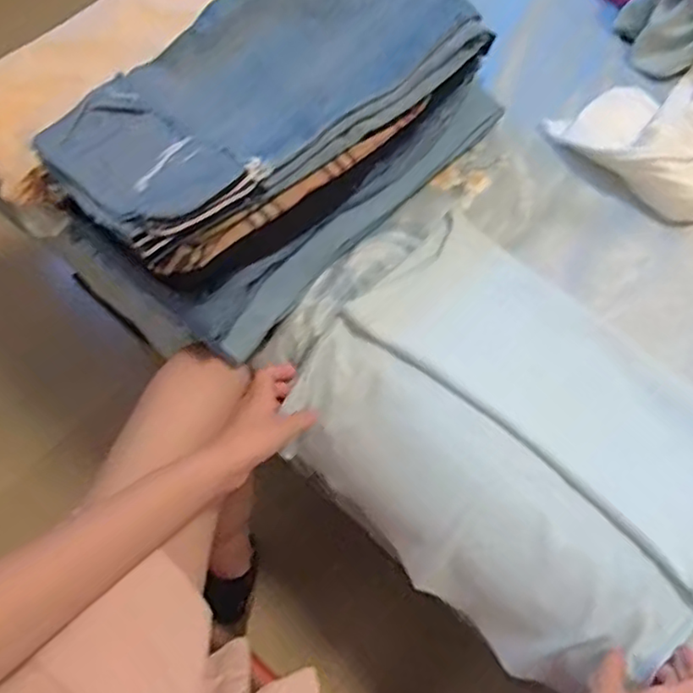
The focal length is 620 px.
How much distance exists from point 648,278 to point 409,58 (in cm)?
35.0

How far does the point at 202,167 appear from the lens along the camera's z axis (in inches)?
21.88

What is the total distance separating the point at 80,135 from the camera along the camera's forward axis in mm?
564

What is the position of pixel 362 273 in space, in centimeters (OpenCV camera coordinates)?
(1.7, -7.7, 64.4)

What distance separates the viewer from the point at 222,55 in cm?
61.1

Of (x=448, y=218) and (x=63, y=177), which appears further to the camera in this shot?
(x=448, y=218)

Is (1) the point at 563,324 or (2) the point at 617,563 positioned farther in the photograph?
(1) the point at 563,324

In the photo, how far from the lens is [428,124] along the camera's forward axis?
26.09 inches

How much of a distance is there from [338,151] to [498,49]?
363mm

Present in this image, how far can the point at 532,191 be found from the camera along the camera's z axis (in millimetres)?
706

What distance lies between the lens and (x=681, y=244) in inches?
26.67

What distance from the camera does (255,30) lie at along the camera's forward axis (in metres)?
0.619

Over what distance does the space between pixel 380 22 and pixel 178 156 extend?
10.07 inches

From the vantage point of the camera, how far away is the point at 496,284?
25.54 inches

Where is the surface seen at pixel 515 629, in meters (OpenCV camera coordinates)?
(0.153, 0.252, 0.573)

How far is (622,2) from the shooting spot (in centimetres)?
83.0

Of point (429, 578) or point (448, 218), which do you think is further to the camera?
point (448, 218)

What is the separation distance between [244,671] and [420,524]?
19.1 centimetres

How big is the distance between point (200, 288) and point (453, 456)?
27.0 cm

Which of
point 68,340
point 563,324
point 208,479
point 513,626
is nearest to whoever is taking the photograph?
point 208,479

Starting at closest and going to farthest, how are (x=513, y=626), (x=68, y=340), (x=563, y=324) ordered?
(x=513, y=626), (x=563, y=324), (x=68, y=340)

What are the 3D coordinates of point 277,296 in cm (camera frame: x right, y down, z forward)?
(-6.5, -4.9, 59.9)

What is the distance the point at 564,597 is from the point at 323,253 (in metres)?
0.381
